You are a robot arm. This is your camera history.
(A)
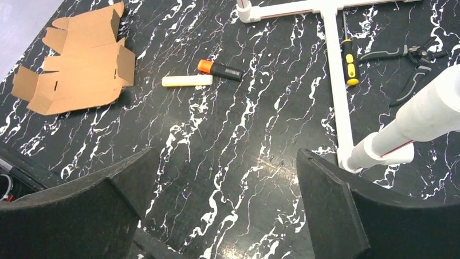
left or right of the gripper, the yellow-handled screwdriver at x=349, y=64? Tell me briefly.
Going by the photo, right.
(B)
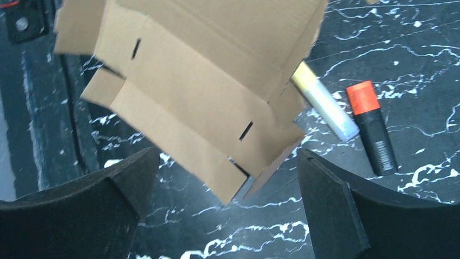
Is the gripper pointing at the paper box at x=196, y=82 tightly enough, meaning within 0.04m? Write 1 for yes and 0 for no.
0
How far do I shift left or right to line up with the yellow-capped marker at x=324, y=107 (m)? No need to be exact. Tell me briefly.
0.11m to the right, more or less.
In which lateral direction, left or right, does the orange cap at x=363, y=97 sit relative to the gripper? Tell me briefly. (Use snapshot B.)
My answer: right.
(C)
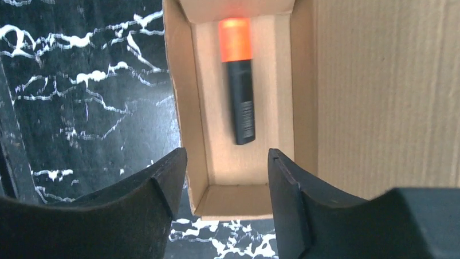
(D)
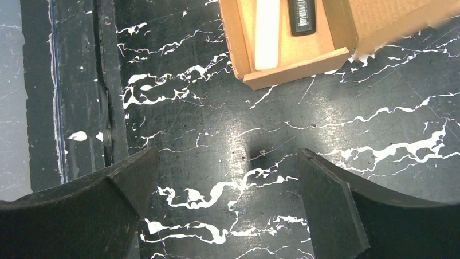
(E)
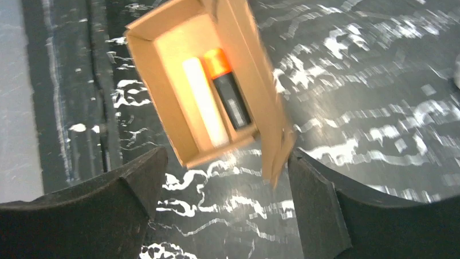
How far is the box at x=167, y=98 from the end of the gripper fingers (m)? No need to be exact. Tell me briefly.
Close to 0.20m.
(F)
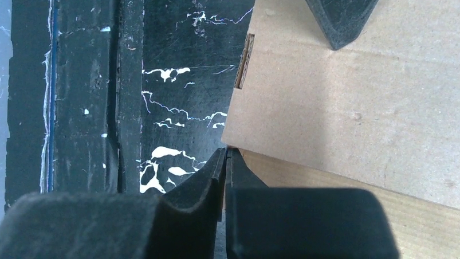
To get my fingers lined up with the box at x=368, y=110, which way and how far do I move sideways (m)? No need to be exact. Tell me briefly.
0.07m to the right, roughly.
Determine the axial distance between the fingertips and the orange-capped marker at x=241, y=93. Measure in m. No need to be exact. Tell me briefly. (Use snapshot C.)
Around 0.08m to go.
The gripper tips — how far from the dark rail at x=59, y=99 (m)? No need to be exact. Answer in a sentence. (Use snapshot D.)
Distance is 0.30m.
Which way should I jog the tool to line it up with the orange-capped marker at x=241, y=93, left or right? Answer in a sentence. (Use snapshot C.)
I'd say right.
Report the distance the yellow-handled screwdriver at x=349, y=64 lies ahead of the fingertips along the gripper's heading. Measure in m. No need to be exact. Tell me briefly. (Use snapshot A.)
Estimated 0.31m.
